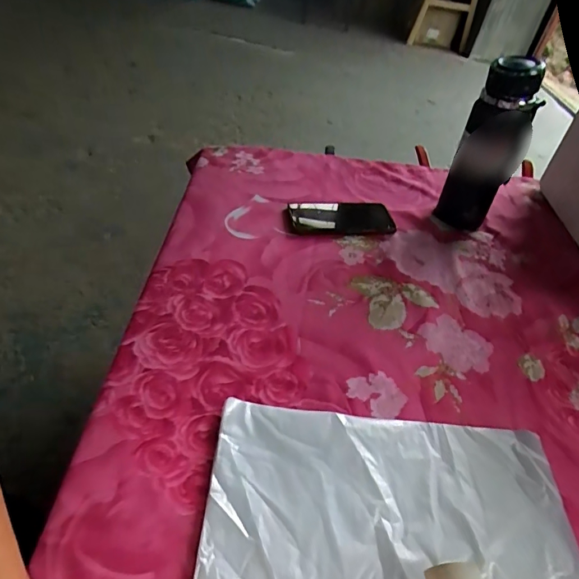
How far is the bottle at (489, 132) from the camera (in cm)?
63.8
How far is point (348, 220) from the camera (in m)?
0.686
